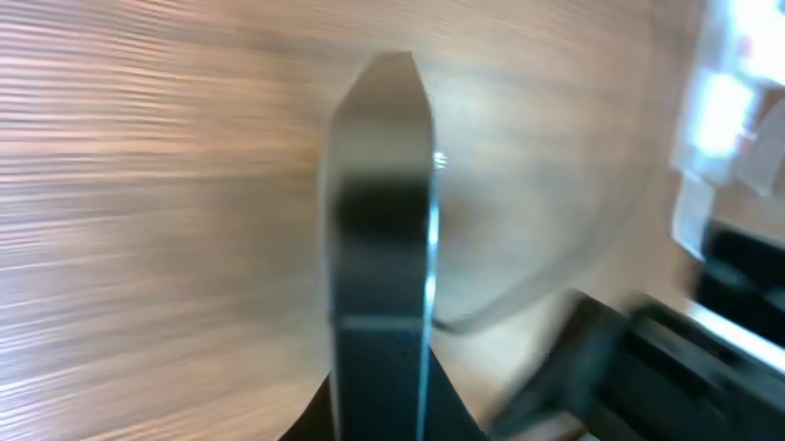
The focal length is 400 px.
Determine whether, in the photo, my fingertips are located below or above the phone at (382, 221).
Below.
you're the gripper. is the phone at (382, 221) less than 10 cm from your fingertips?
Yes.
